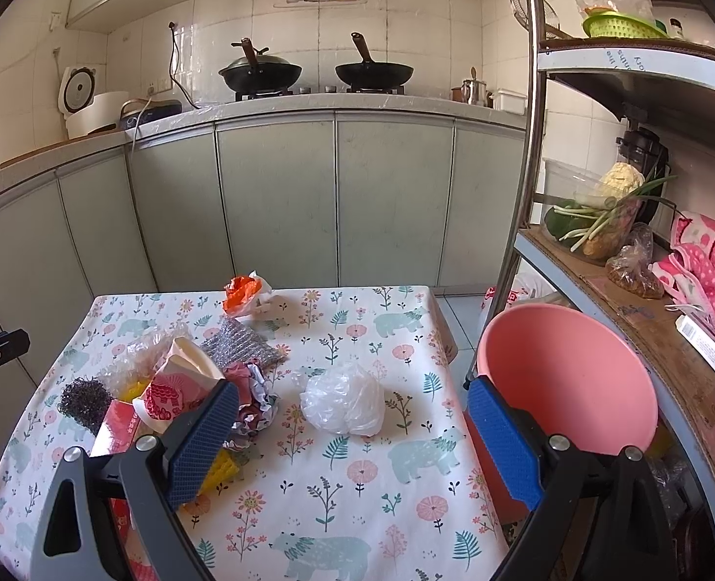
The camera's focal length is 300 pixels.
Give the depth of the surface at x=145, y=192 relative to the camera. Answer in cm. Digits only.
86.1
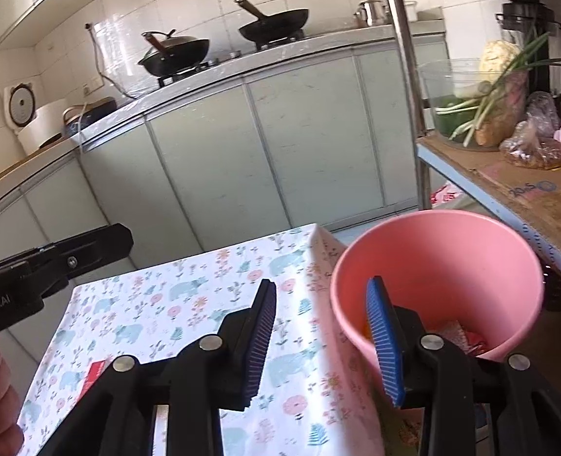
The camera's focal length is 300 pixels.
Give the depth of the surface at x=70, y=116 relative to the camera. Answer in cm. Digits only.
104.2
